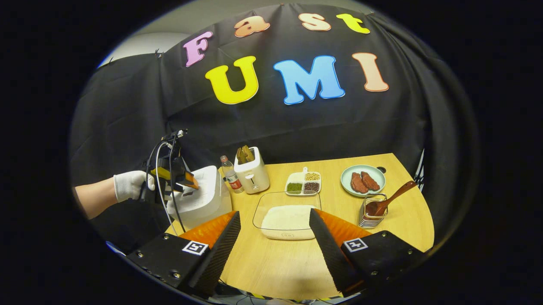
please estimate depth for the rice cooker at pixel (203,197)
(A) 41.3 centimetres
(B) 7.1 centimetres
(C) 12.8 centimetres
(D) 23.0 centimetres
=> A
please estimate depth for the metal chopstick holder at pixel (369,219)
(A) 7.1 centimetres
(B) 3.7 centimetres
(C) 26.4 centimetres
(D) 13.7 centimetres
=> C
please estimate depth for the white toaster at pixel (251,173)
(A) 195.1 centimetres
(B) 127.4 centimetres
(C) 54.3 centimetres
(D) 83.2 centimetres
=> C
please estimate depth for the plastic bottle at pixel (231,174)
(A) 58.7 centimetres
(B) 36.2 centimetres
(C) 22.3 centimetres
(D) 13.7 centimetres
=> A
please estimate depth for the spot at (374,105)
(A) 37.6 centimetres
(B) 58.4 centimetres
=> B
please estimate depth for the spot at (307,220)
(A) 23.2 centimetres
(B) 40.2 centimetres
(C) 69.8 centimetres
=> B
